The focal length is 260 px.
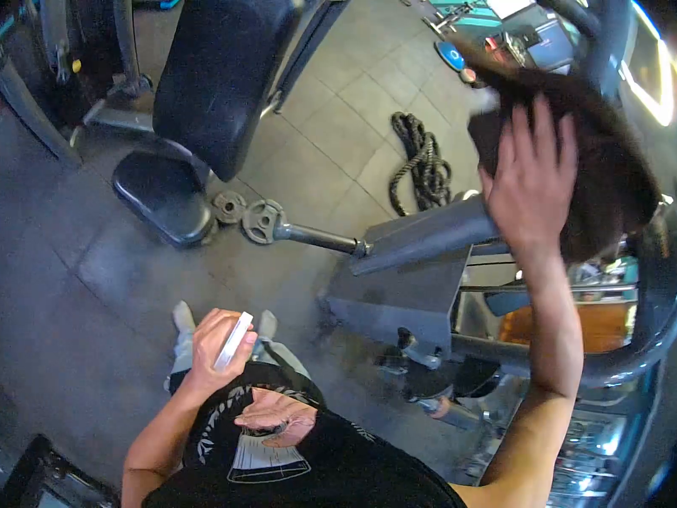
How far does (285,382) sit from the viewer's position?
0.458 metres

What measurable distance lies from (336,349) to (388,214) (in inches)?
36.09

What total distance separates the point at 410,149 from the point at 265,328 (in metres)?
1.573

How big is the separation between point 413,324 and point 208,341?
71.9 cm

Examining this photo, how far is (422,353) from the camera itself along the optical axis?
0.876 metres

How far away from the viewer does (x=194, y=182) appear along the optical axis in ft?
2.408

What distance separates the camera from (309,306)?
55.63 inches

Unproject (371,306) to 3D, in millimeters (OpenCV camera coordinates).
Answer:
(147, 231, 1125)

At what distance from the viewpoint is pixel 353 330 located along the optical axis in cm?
130.2

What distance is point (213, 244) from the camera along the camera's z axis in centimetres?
117.0

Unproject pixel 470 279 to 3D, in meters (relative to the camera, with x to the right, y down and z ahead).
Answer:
(0.930, 0.178, 1.667)

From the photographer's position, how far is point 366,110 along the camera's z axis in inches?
66.31

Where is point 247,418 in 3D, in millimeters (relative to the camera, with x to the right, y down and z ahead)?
(-117, 220, 281)

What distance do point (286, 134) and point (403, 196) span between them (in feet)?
3.000

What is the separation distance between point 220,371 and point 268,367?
0.770 ft

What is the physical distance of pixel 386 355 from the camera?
1.088m

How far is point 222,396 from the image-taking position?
344mm
